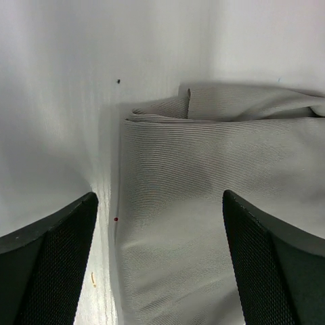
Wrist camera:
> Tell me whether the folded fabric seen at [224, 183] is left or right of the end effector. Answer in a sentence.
The folded fabric seen at [224, 183] lies to the gripper's right.
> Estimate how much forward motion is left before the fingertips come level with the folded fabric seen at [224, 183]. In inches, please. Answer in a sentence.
Along the gripper's pointing direction, the folded fabric seen at [224, 183] lies ahead of the fingertips by 0.9 inches.
